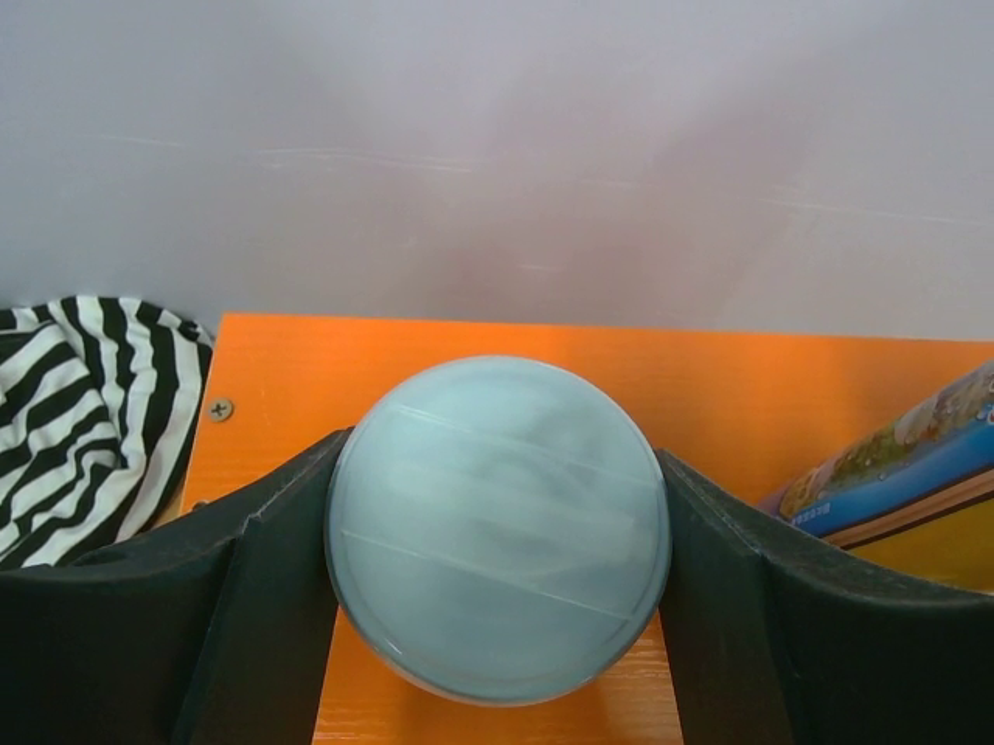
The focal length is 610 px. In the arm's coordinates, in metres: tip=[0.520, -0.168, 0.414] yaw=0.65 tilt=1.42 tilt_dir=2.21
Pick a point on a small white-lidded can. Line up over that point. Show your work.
Small white-lidded can: pixel (497, 528)
Going straight down, the gripper lands at: (503, 453)
Offset right in the picture ≈ -0.003 m
Offset up in the picture ≈ -0.027 m
Picture right, in the arm's axes = (cos(yaw), sin(yaw)) = (cos(0.65), sin(0.65)) = (0.796, 0.605)
Picture up, in the arm's axes = (-sin(yaw), cos(yaw)) = (-0.605, 0.796)
Move = offset right × picture right + offset up × picture up = -0.003 × (0.796, 0.605) + (-0.027) × (-0.605, 0.796) = (0.014, -0.023) m
New position = tip + move = (0.520, -0.168) + (0.014, -0.023) = (0.534, -0.191) m
Length of the move = √(0.014² + (-0.023)²) = 0.027 m
Already lined up (within 0.02 m)? 0.027 ≥ 0.02, so no
